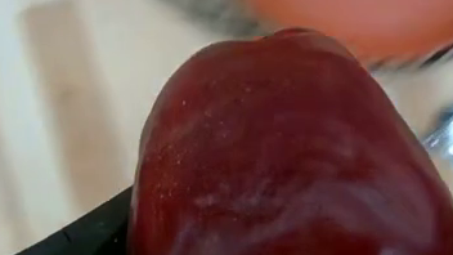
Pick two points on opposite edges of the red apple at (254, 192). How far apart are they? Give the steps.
Real span ≈ 5.5 cm
Edges: (133, 192), (448, 192)
Apparent span = 448 - 133 = 315 px
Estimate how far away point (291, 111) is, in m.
0.070
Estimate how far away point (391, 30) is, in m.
0.266
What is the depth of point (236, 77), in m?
0.076
